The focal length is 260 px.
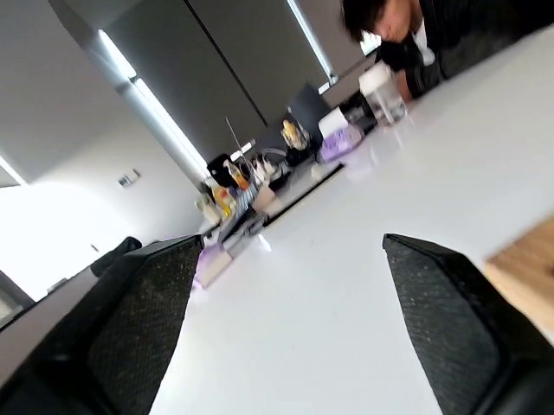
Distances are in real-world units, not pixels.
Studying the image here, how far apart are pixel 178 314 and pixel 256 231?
651 mm

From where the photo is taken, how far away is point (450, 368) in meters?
0.062

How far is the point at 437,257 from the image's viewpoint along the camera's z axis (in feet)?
0.222

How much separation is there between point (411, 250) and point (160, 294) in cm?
7.2

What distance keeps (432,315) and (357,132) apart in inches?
32.40

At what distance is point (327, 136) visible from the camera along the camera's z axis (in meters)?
0.822

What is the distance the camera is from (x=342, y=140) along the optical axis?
2.634 ft

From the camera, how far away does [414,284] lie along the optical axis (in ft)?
0.252

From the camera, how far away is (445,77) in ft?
2.664

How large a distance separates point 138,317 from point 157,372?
1.8 cm

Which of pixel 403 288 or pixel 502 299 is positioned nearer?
pixel 502 299

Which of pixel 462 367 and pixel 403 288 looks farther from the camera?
pixel 403 288

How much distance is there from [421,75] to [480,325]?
97.0 cm

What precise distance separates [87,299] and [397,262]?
0.086 m

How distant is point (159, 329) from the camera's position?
0.069 meters

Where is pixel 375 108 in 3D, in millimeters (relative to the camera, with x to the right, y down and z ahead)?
(255, -324, 737)

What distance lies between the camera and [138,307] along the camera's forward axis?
0.062 m

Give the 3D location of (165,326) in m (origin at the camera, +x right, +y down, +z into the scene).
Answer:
(-0.033, 0.028, 0.072)

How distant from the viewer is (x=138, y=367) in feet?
0.199

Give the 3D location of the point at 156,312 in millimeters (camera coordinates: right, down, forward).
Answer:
(-33, 23, 68)
